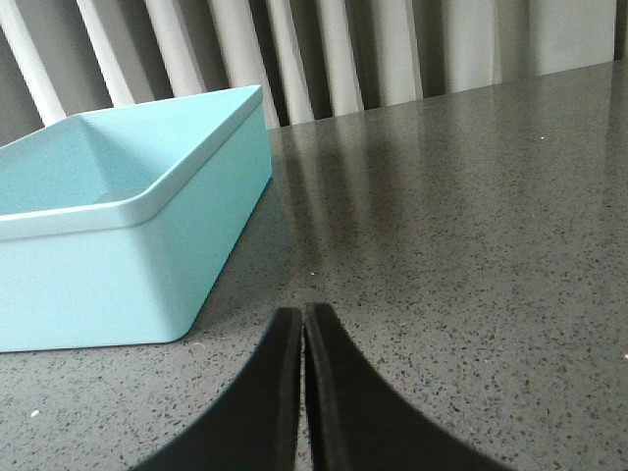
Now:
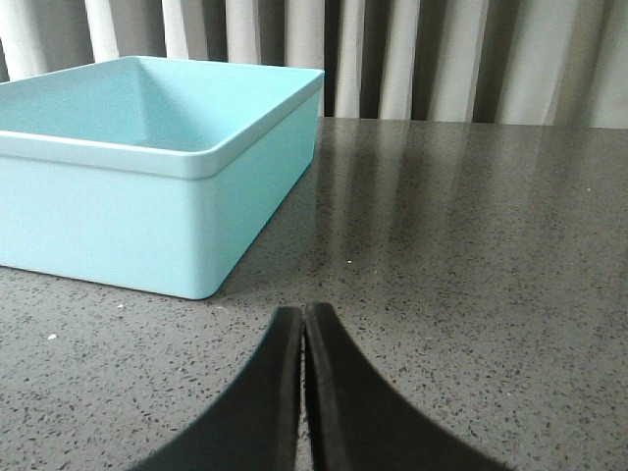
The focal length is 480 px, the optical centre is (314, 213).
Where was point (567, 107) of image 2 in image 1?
[512, 61]
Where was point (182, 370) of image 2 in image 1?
[165, 416]
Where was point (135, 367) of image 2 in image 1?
[119, 424]
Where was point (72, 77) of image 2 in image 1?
[15, 150]
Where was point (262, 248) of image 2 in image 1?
[232, 274]
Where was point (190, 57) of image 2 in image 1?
[136, 101]
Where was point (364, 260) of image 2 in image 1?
[333, 261]
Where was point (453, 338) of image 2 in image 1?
[426, 317]
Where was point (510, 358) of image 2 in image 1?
[483, 324]
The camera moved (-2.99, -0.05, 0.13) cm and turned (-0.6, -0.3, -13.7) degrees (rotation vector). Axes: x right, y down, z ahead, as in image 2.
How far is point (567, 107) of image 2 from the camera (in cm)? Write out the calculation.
Same point in image 1: (512, 61)
Lens distortion: small
Without the rotation = (512, 61) rotated by (0.6, 0.3, 13.7) degrees = (547, 107)
Shift in x = 547 - 567 = -20 px
Pixels from centre = 547 - 314 = 233 px
Depth = (focal length * move right - pixels from centre * move ahead) / shift = (480 * (-2.99) - 233 * 0.13) / (-20) = (-1435.2 - 30.29) / (-20) = -1465.49 / (-20) = 73.3 cm
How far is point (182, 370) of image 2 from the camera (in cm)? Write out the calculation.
Same point in image 1: (165, 416)
Lens distortion: small
Without the rotation = (165, 416) rotated by (0.6, 0.3, 13.7) degrees = (125, 369)
Shift in x = 125 - 182 = -57 px
Pixels from centre = 125 - 314 = -189 px
Depth = (focal length * move right - pixels from centre * move ahead) / shift = (480 * (-2.99) - (-189) * 0.13) / (-57) = (-1435.2 - (-24.57)) / (-57) = -1410.63 / (-57) = 24.7 cm
